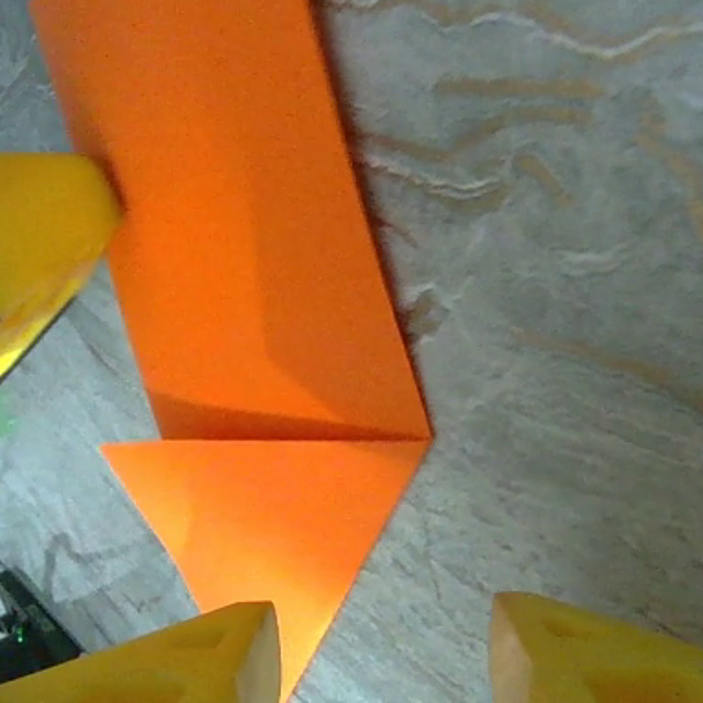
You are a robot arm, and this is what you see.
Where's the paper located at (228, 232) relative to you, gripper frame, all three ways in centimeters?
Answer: Left 2.8 centimeters, up 3.7 centimeters, forward 5.8 centimeters.
